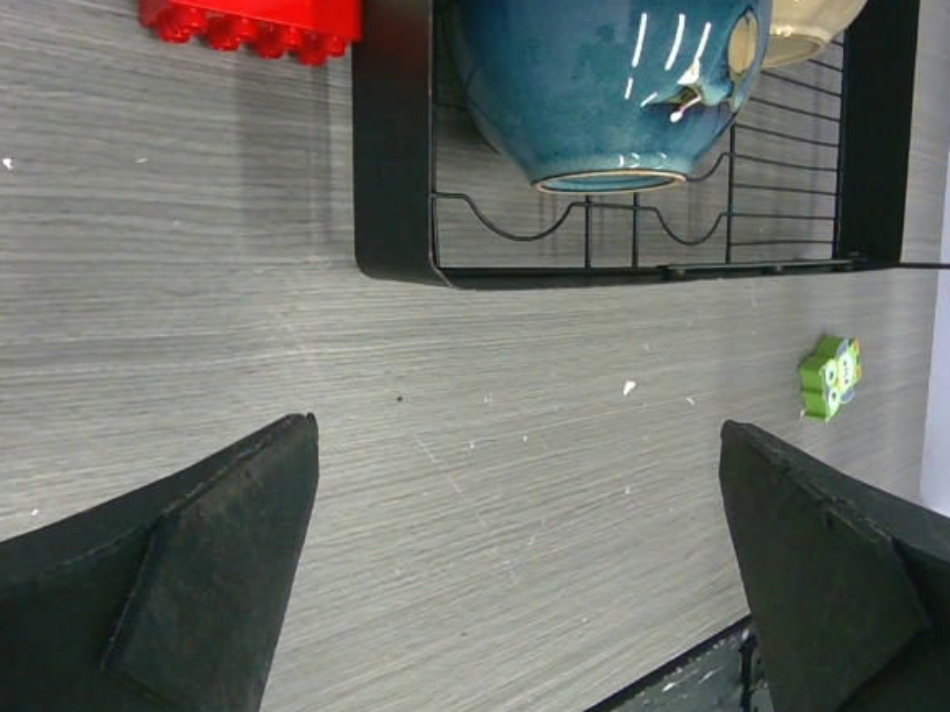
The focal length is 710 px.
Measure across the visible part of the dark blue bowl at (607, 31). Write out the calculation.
True size: about 10.5 cm
Opposite edges: (456, 68), (758, 68)
Size in the image = 758 - 456 = 302 px
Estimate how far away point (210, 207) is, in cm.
24.9
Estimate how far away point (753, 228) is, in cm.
47.3
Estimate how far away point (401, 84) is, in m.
0.234
